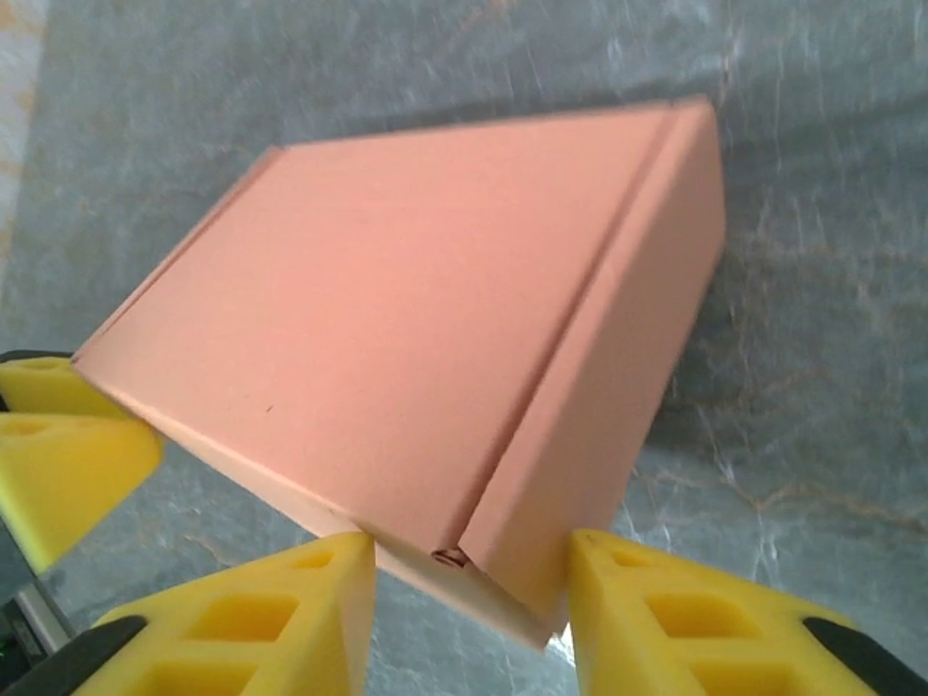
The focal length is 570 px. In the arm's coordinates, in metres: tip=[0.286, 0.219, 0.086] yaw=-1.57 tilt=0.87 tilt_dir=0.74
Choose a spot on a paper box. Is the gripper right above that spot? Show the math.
Paper box: at (393, 319)
Where the gripper would land: (472, 556)
Offset right in the image ≈ -0.019 m
Offset up in the image ≈ 0.042 m
Image right, in the arm's axes = (cos(yaw), sin(yaw)) = (cos(-1.57), sin(-1.57)) = (0.001, -1.000)
Image up, in the arm's axes = (-sin(yaw), cos(yaw)) = (1.000, 0.001)
Move = offset right * image right + offset up * image up = -0.019 * (0.001, -1.000) + 0.042 * (1.000, 0.001) = (0.042, 0.019) m
Target = tip + move = (0.286, 0.219) + (0.042, 0.019) = (0.328, 0.238) m
Length of the move = sqrt(0.042^2 + 0.019^2) = 0.046 m
Lined up (within 0.02 m)? 0.046 >= 0.02, so no
